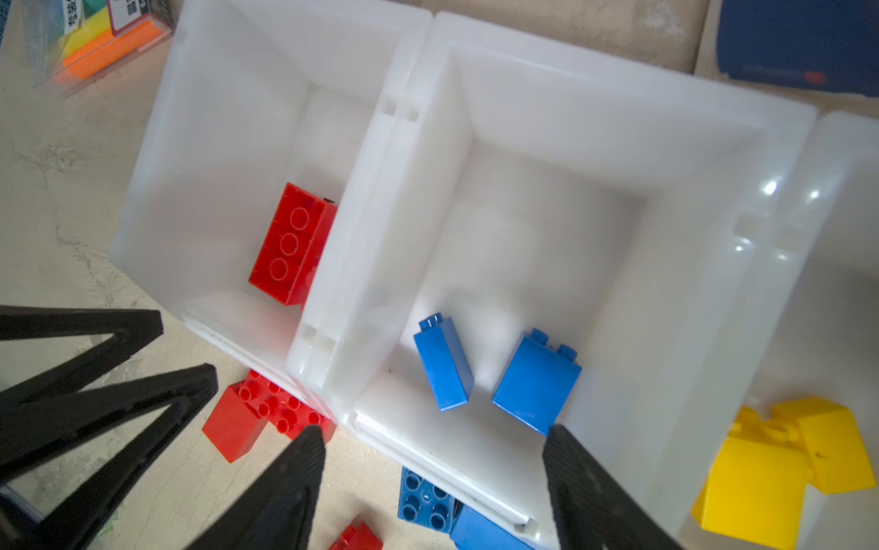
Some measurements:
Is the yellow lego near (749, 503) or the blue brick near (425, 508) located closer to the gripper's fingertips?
The blue brick
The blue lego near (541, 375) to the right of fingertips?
Yes
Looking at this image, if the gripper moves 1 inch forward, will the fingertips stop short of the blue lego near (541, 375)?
Yes
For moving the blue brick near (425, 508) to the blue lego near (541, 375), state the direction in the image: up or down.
Up
